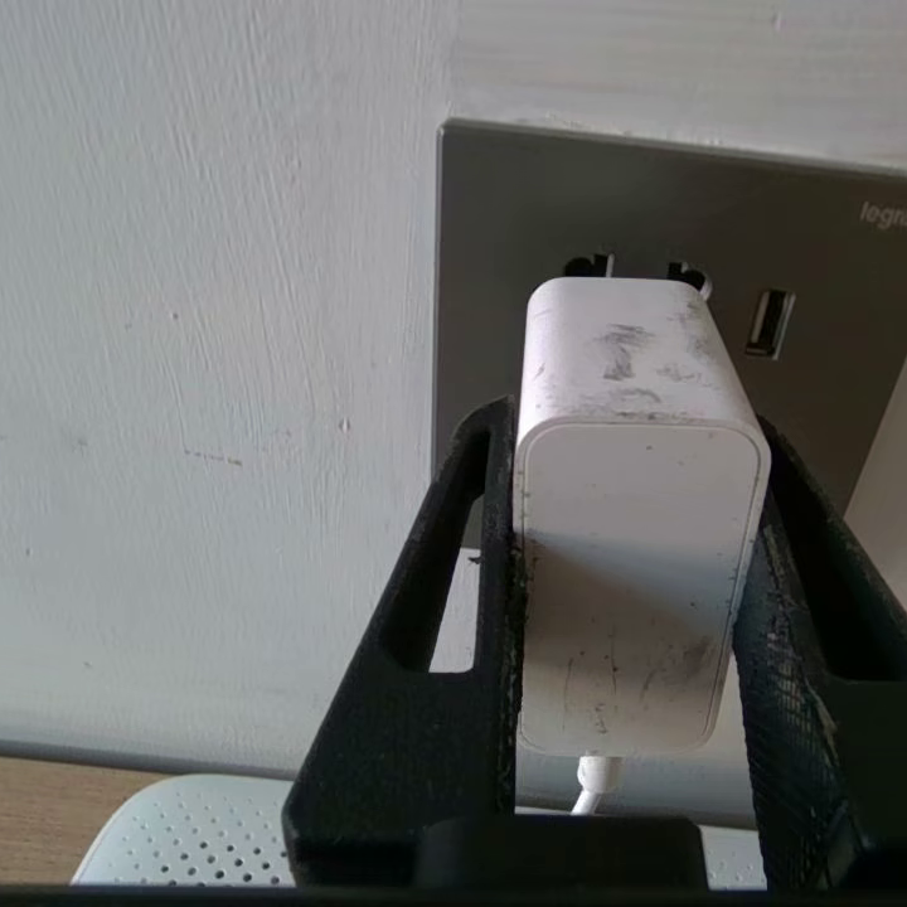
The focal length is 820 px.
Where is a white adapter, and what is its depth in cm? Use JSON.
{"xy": [638, 568], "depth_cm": 9.9}
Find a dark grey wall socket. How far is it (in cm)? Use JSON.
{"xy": [835, 290], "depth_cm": 14.3}
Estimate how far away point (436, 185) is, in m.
0.138
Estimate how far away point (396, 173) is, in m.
0.147
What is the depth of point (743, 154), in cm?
13.5
